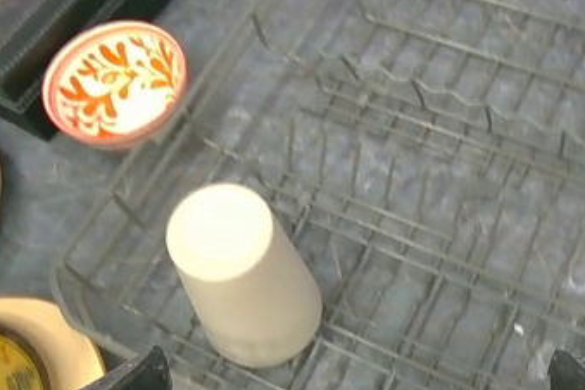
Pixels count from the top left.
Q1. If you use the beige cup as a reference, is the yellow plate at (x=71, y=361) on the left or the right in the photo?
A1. left

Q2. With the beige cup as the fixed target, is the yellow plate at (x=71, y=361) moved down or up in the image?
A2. up

